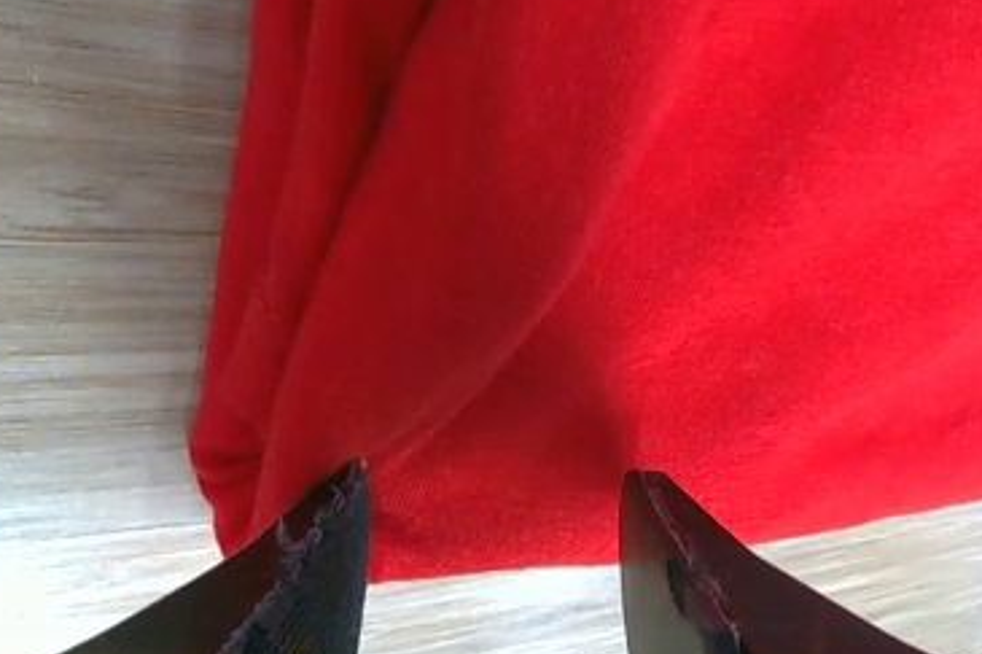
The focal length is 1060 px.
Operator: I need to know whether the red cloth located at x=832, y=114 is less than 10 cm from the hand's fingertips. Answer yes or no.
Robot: yes
